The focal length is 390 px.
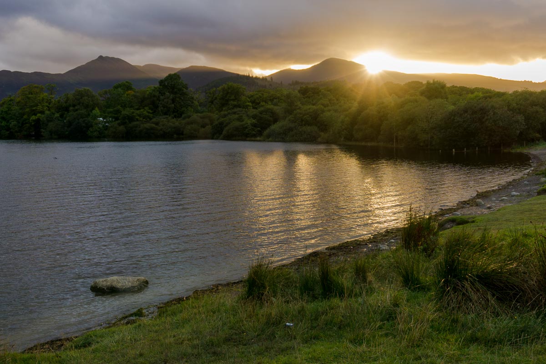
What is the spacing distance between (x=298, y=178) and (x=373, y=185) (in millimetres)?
7543

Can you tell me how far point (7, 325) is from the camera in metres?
9.97

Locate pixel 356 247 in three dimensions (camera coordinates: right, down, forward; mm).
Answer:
(3410, 2681, 15914)

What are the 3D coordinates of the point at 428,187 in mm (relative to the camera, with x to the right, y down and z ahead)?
(12687, 426, 31547)

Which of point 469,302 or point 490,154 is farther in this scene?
point 490,154

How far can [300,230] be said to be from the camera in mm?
19375

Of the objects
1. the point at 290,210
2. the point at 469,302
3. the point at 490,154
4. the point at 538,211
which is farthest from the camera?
the point at 490,154

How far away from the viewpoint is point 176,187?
32.9 metres

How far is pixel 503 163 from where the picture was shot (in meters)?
48.3

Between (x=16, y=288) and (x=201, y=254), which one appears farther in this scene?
(x=201, y=254)

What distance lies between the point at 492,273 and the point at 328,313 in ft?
9.81

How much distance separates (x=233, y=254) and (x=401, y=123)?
2799 inches

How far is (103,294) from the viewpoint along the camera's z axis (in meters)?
11.9

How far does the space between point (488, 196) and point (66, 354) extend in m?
27.1

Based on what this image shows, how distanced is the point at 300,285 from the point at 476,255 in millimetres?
3592

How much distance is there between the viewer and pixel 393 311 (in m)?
6.76

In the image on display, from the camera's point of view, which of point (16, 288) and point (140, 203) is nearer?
point (16, 288)

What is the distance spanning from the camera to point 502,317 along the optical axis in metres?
6.11

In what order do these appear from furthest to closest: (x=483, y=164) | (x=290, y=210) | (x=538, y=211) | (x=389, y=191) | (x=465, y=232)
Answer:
1. (x=483, y=164)
2. (x=389, y=191)
3. (x=290, y=210)
4. (x=538, y=211)
5. (x=465, y=232)

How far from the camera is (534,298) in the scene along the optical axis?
626 cm

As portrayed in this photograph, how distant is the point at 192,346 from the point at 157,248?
10.9 m

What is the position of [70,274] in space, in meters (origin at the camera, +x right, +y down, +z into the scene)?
(-7.17, 3.27, 13.74)

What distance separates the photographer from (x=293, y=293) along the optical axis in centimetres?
837
